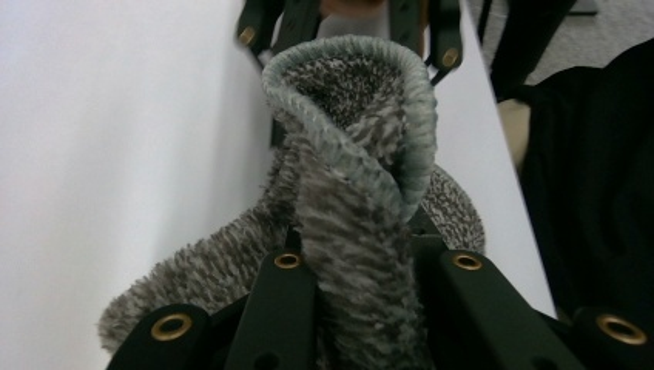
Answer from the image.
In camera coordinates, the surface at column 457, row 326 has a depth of sixty-two millimetres.
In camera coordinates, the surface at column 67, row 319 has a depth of one hundred sixty-nine millimetres.
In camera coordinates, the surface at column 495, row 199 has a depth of one hundred ninety-two millimetres.
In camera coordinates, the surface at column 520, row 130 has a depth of three hundred nineteen millimetres.
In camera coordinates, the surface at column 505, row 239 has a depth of one hundred eighty-four millimetres.
